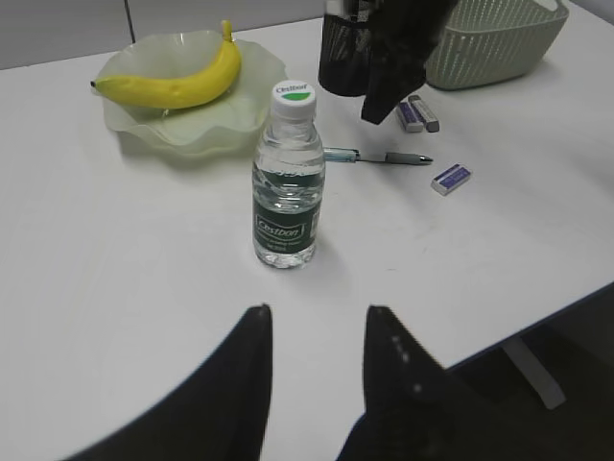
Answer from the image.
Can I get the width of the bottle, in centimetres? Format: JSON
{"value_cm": 5.5}
